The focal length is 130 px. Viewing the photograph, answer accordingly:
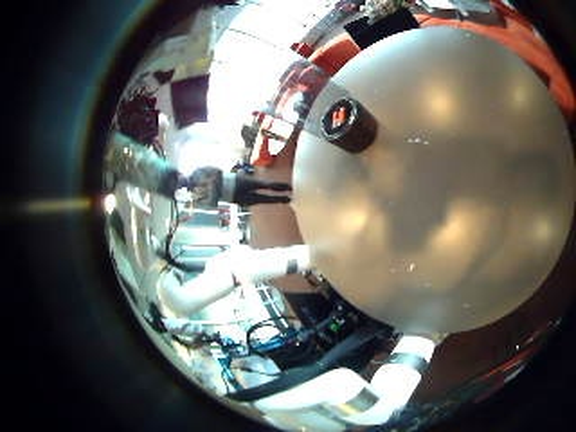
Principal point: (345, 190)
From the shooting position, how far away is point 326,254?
1.234 feet

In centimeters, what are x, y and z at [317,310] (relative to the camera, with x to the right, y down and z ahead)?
(-10.5, 44.5, 38.7)

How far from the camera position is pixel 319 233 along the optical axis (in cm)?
40.5

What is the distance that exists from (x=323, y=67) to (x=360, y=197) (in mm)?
1568

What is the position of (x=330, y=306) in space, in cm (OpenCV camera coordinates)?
(-6.5, 48.6, 44.8)

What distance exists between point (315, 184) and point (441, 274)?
0.414 meters

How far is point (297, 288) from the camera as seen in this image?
5.900 ft

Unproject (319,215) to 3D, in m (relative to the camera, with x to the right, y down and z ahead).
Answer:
(-0.083, 0.078, 0.415)

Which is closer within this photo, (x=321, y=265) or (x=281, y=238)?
(x=321, y=265)

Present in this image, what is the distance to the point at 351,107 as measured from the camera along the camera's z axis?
0.794 feet

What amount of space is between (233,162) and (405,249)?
605.6 cm

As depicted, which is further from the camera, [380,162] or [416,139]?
[380,162]

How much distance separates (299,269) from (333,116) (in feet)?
1.525

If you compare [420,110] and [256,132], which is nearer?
[420,110]

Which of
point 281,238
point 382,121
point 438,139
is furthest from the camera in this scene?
point 281,238

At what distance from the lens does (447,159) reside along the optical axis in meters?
0.208

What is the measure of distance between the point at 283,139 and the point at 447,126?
166.4cm

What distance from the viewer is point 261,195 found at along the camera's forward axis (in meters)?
1.549

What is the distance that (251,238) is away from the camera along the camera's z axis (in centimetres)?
373.1

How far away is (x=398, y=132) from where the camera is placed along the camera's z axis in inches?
10.87

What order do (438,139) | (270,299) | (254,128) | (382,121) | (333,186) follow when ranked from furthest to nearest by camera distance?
(254,128)
(270,299)
(333,186)
(382,121)
(438,139)

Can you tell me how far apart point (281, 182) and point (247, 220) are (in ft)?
12.496

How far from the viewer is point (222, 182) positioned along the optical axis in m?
1.098
